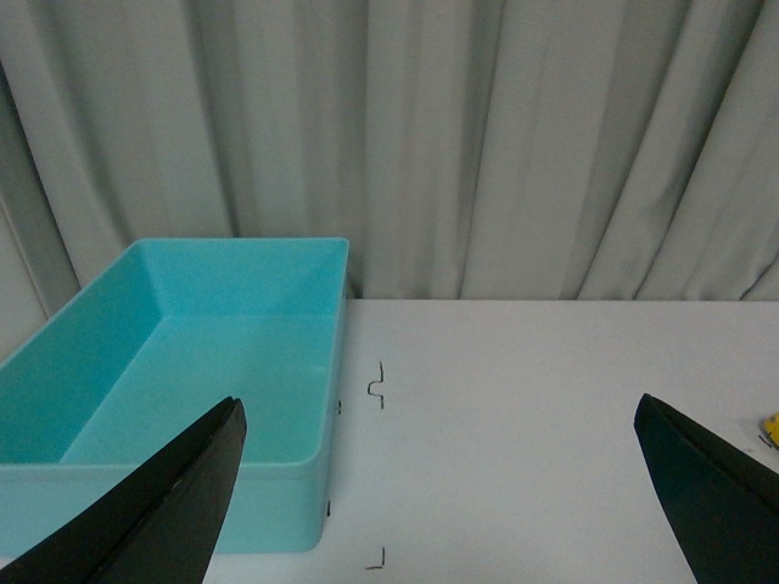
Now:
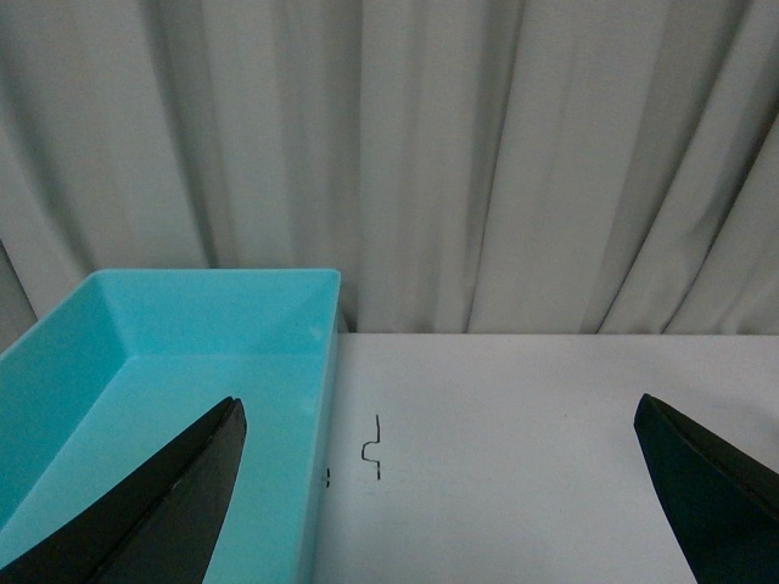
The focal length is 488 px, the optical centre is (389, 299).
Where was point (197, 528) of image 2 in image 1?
on the gripper
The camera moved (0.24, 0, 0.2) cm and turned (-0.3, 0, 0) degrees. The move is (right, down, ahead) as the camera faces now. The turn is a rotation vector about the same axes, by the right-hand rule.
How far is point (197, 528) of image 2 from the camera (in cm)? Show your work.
In image 1: it moves with the camera, so can't triangulate
Depth ~ 8.1 cm
